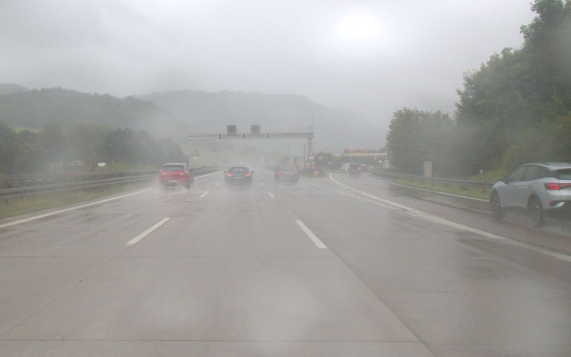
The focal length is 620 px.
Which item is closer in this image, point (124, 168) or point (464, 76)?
point (124, 168)

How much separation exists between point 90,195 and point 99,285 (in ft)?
73.6

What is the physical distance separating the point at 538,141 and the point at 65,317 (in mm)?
35814

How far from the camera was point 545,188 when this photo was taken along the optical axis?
51.0 feet

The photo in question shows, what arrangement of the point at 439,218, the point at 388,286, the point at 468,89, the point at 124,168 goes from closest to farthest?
the point at 388,286, the point at 439,218, the point at 124,168, the point at 468,89

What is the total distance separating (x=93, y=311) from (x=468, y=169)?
48084mm

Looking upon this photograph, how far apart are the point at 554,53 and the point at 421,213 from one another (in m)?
27.6

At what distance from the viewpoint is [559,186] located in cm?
1458

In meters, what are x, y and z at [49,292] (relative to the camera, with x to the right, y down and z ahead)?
(-2.90, 1.33, 7.53)

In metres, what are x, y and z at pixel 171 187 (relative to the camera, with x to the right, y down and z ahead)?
(-6.62, 0.51, 35.52)

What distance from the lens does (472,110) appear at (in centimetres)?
5255

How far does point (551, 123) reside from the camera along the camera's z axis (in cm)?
3983

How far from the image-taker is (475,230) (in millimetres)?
15488

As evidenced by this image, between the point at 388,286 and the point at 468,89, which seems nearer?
the point at 388,286

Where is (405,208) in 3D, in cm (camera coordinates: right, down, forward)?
(447, 108, 2326)

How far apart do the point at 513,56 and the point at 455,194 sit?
22642 millimetres

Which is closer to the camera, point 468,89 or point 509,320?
point 509,320

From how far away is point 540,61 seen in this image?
42.1 metres

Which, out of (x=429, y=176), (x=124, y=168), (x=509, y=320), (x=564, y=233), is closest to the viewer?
(x=509, y=320)

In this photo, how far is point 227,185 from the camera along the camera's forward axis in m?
37.8

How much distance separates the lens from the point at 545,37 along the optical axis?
40558mm

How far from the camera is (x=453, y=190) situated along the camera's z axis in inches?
1447

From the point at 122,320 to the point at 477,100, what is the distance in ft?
163
